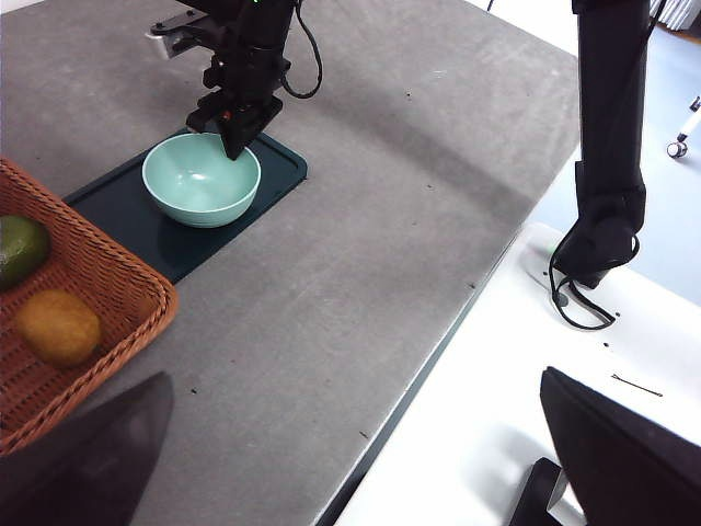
(1) Can you tell how far the wicker basket seen at [122, 274] is from the camera, in mm?
Solution: 450
(2) Please tell me the depth of the green fruit seen at [21, 247] as seen from the camera. (in mm)
Solution: 445
(3) depth from camera for the point at [362, 269]
(in mm)
Solution: 561
(4) Tell me if the point at [278, 317] is nearer to the camera than 800 mm. Yes or no?
Solution: yes
(5) Which is farther from the spot the photo was taken from, the point at [137, 319] or the point at [627, 292]?
Solution: point at [627, 292]
(6) In this image, which is closer: the point at [179, 439] or the point at [551, 347]?
Solution: point at [179, 439]
